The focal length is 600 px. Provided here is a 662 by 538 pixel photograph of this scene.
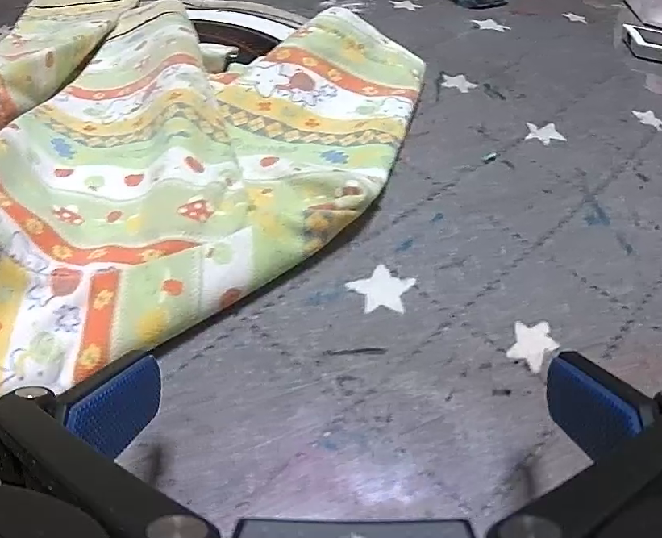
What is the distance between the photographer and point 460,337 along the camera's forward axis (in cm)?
20.7

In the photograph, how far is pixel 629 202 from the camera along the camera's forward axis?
0.266m

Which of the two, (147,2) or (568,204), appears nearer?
(568,204)

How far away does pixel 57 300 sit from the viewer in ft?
0.617

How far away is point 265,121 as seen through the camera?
300mm

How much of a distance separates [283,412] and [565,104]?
26.4cm

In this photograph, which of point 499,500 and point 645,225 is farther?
point 645,225

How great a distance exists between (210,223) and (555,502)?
17.3 cm

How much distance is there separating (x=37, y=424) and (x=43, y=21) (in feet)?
1.434

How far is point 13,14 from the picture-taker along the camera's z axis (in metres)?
0.443

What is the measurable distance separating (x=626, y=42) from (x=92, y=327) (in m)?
0.449

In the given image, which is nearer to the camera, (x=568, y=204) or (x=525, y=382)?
(x=525, y=382)

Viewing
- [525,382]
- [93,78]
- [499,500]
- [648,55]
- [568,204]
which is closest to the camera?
[499,500]

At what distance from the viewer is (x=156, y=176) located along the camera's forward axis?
23.3 centimetres

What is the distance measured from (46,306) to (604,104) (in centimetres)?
33.2

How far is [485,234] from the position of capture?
24.6 cm

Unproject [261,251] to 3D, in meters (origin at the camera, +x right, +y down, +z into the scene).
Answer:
(-0.025, -0.006, 0.216)

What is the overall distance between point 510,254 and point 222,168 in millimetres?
123

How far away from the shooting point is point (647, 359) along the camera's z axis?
0.651 feet

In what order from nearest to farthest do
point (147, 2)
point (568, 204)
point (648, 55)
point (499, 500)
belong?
point (499, 500)
point (568, 204)
point (648, 55)
point (147, 2)

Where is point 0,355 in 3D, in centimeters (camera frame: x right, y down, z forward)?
(-10.2, 2.9, 16.5)

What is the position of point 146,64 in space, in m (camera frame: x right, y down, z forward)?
(-0.103, -0.111, 0.307)

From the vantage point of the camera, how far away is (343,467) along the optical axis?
17.1cm
